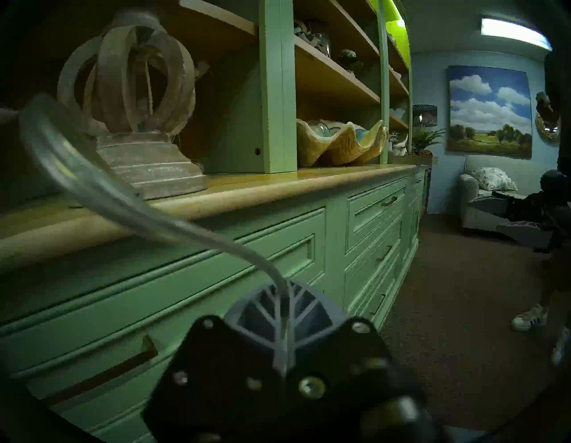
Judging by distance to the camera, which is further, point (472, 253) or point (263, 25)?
point (472, 253)

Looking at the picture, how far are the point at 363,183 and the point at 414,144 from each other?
8.437 feet

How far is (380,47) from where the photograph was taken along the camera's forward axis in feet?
3.278

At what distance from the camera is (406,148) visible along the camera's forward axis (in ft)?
5.722

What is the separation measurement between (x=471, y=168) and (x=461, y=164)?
0.780 feet

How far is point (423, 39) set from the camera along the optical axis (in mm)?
2256

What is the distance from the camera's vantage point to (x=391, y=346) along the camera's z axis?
0.919 m

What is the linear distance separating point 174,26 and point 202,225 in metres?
0.406

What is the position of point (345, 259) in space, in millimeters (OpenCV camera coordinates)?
(152, 90, 531)

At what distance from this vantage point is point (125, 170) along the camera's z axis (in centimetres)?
15.7

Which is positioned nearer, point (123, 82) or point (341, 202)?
point (123, 82)

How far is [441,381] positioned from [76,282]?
112.4 centimetres

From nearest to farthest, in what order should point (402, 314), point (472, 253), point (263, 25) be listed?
point (263, 25)
point (402, 314)
point (472, 253)

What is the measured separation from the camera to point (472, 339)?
0.862 meters

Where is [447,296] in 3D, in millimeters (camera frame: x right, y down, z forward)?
(1013, 457, 1217)

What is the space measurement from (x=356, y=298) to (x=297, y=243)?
1.424ft

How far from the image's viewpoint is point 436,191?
2964 millimetres

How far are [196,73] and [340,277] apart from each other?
0.561 meters

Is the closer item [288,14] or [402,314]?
[288,14]

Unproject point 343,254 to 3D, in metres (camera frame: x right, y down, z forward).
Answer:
(0.140, 0.076, 0.511)

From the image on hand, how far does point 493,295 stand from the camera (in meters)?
1.137

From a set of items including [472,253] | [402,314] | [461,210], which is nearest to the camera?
[402,314]

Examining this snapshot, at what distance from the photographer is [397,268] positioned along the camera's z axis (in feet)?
4.021
